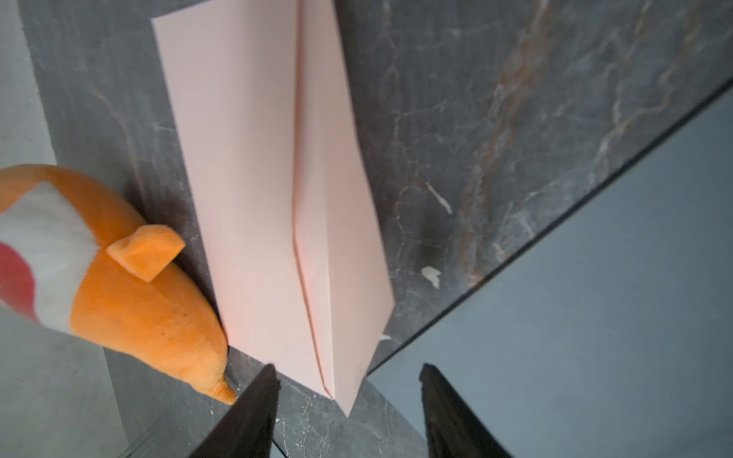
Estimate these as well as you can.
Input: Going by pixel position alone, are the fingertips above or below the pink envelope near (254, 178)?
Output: Below
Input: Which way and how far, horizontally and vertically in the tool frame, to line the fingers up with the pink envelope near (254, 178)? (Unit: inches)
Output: Left 2.3 inches, up 1.8 inches
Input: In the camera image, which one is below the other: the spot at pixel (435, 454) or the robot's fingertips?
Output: The spot at pixel (435, 454)
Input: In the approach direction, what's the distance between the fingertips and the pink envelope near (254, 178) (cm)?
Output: Around 8.0 centimeters
